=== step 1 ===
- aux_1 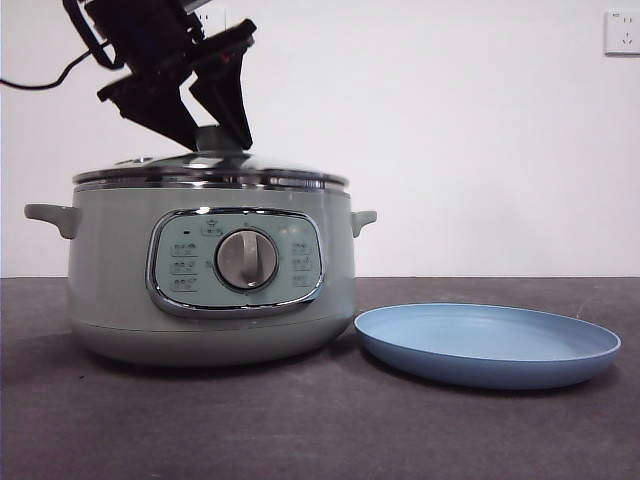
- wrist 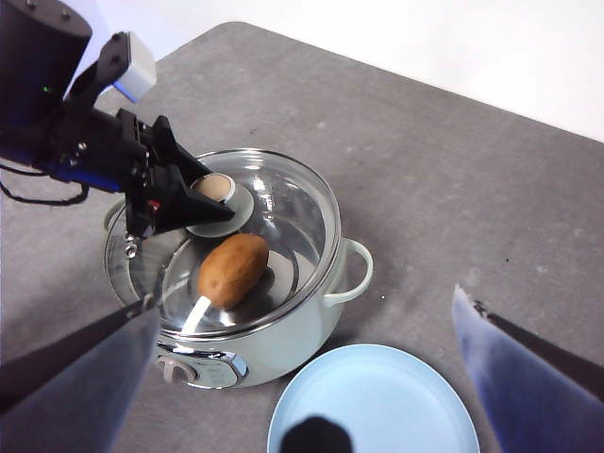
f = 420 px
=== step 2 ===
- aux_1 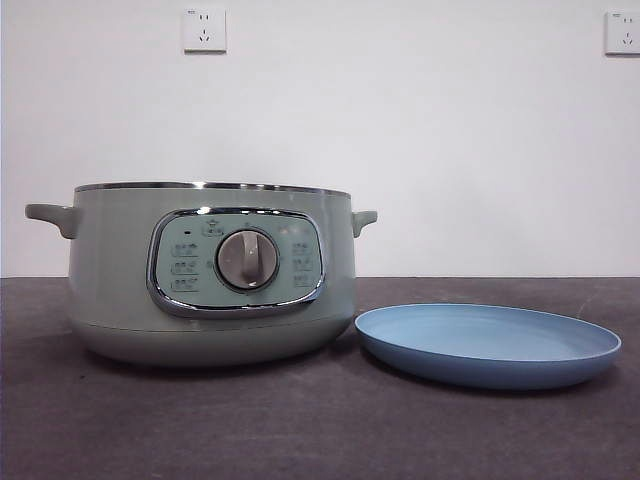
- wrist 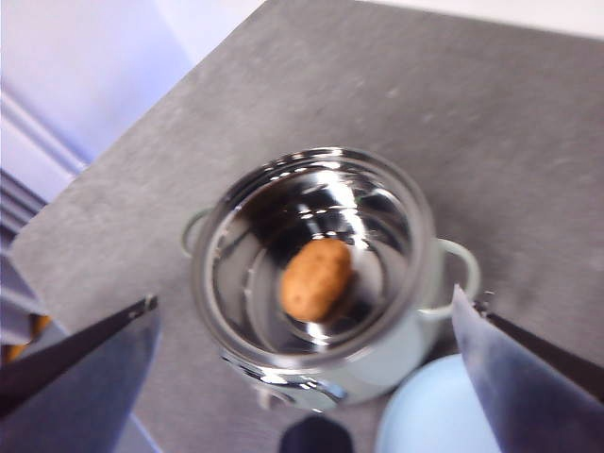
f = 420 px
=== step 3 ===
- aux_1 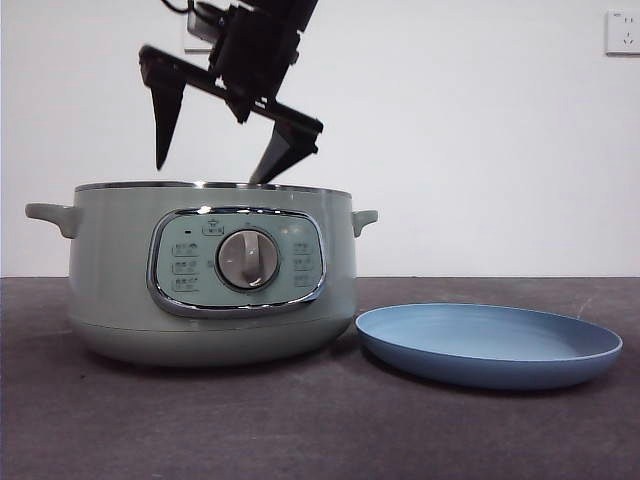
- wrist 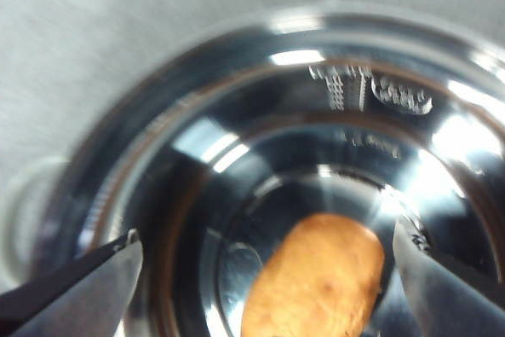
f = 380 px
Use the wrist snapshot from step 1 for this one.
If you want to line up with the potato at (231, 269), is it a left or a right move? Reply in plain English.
Left, that's it.
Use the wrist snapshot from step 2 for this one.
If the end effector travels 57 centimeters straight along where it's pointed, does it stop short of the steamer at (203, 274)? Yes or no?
no
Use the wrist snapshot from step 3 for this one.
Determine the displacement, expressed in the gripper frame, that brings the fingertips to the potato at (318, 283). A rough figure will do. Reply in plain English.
Approximately 2 centimeters to the right, 4 centimeters down and 2 centimeters forward.
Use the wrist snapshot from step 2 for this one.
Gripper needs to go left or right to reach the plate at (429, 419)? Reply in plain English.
Should be right.
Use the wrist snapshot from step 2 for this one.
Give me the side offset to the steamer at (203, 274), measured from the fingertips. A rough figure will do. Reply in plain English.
Around 10 centimeters to the left.
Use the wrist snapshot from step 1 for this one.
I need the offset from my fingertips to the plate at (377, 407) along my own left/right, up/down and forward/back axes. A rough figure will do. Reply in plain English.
Travel 7 centimeters to the right, 27 centimeters down and 23 centimeters forward.
